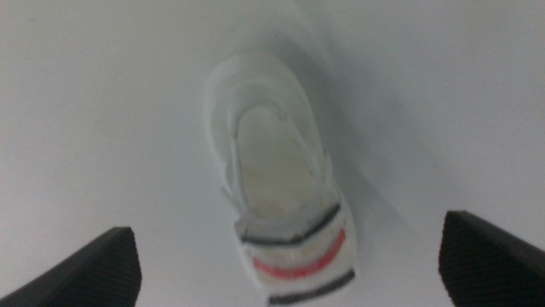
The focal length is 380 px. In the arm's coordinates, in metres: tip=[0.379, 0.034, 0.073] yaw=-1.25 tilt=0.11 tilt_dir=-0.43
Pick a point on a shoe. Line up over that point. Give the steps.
Shoe: at (281, 214)
Where the gripper would land: (272, 175)
Gap right in the picture ≈ 0.003 m
Gap up in the picture ≈ -0.019 m
Picture right, in the arm's axes = (cos(yaw), sin(yaw)) = (cos(-1.25), sin(-1.25)) = (0.315, -0.949)
Picture up, in the arm's axes = (-sin(yaw), cos(yaw)) = (0.949, 0.315)
Move = gap right · picture right + gap up · picture up = 0.003 · (0.315, -0.949) + (-0.019) · (0.949, 0.315) = (-0.017, -0.009) m
Target = tip + move = (0.379, 0.034) + (-0.017, -0.009) = (0.362, 0.025) m
Length of the move = √((-0.017)² + (-0.009)²) = 0.019 m
Lined up before moving (within 0.02 m)? 0.019 < 0.02, so yes
